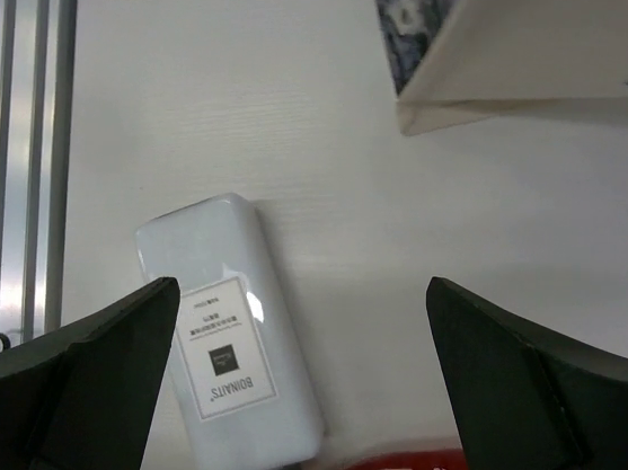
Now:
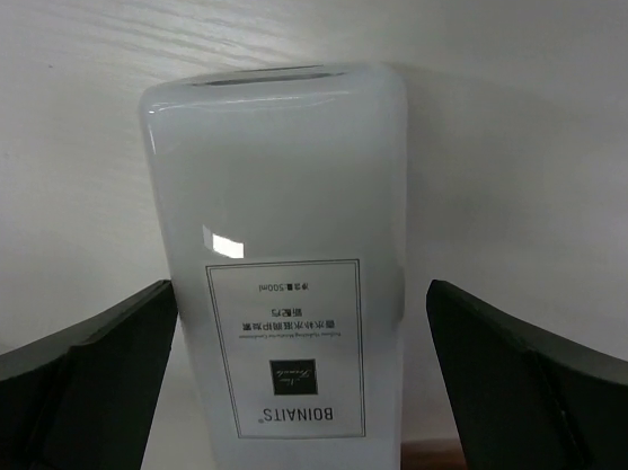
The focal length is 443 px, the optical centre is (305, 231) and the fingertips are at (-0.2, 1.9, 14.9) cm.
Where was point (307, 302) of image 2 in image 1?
[219, 308]
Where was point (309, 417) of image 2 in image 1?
[239, 388]
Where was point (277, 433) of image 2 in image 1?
[224, 407]
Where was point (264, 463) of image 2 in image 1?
[220, 437]
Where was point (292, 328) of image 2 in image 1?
[215, 326]
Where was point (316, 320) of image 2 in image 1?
[226, 318]
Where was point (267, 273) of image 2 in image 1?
[197, 297]
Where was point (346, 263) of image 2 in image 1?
[232, 281]
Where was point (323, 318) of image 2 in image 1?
[229, 316]
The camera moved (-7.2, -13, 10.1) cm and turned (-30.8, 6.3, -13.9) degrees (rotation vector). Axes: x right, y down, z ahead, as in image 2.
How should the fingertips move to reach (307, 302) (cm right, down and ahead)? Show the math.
Match in image 1: (219, 308)
Lens distortion: small
Corrected for the turn = (219, 308) rotated by (30.8, -6.3, 13.9) degrees = (172, 29)
Disparity in y = 29 − 302 = -273 px
Pixels from centre = 29 − 231 = -202 px
Depth = (focal length × move down − pixels from centre × move ahead) ÷ disparity = (443 × (-13) − (-202) × 10.1) ÷ (-273) = (-5759 − (-2040.2)) ÷ (-273) = -3718.8 ÷ (-273) = 13.6 cm
Right of the camera = (x − centre x) × depth ÷ focal length = (307 − 305) × 13.6 ÷ 443 = 0.1 cm
Down from the camera = (y − centre y) × depth ÷ focal length = (302 − 231) × 13.6 ÷ 443 = 2.2 cm
Offset = (right, down, depth) − fingertips = (0.1, 2.2, 13.6) − (-0.2, 1.9, 14.9) = (0.3, 0.3, -1.3) cm
Between the fingers? yes
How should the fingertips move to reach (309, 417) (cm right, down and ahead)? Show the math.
Match in image 1: (239, 388)
Lens distortion: small
Corrected for the turn = (239, 388) rotated by (30.8, -6.3, 13.9) degrees = (184, 119)
Disparity in y = 119 − 417 = -298 px
Pixels from centre = 119 − 231 = -112 px
Depth = (focal length × move down − pixels from centre × move ahead) ÷ disparity = (443 × (-13) − (-112) × 10.1) ÷ (-298) = (-5759 − (-1131.2)) ÷ (-298) = -4627.8 ÷ (-298) = 15.5 cm
Right of the camera = (x − centre x) × depth ÷ focal length = (309 − 305) × 15.5 ÷ 443 = 0.1 cm
Down from the camera = (y − centre y) × depth ÷ focal length = (417 − 231) × 15.5 ÷ 443 = 6.5 cm
Offset = (right, down, depth) − fingertips = (0.1, 6.5, 15.5) − (-0.2, 1.9, 14.9) = (0.3, 4.6, 0.6) cm
Between the fingers? no
